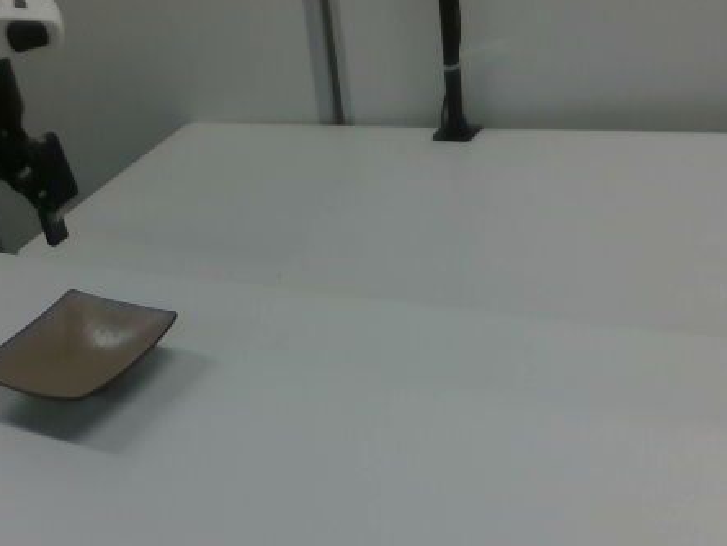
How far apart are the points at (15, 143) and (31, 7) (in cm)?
11.1
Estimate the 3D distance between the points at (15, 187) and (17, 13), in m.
0.147
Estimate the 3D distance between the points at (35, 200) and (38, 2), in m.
0.164
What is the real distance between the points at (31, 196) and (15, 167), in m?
0.028
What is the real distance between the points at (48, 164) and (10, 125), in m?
0.045
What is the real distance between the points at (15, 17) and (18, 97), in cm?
7.7
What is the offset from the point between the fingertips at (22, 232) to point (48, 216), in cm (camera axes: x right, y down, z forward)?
3.4, -1.0, -4.7
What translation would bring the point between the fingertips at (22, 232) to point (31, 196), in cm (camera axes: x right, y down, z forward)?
2.2, -2.5, -6.0
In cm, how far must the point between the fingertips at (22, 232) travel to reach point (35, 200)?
6.9
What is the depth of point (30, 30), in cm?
79.3
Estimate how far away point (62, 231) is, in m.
0.892
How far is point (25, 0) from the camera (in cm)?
82.0
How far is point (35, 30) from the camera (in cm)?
79.4
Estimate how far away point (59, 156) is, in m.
0.847
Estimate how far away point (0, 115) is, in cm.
82.6
